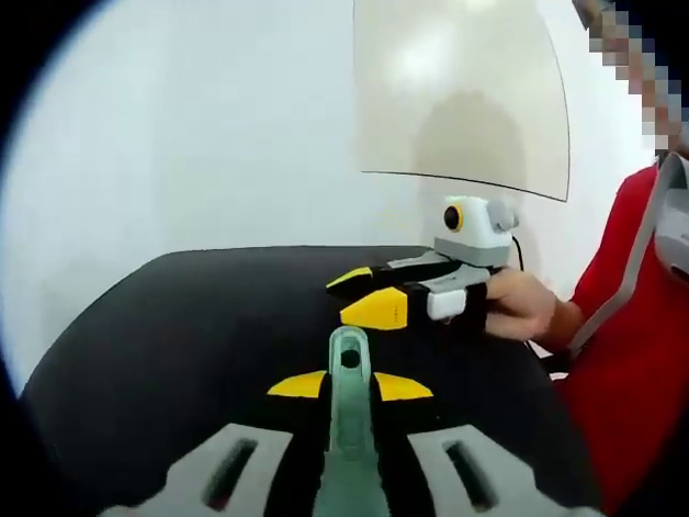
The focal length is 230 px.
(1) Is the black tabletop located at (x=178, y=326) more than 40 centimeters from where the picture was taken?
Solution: no
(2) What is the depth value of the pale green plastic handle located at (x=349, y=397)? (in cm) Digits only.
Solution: 11.3
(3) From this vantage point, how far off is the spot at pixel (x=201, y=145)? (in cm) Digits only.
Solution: 40.1
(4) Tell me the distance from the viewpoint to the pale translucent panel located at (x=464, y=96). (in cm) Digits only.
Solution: 34.3
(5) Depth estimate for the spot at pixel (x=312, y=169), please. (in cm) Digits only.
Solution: 42.8
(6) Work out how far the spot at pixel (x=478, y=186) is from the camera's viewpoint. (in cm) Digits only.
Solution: 42.4
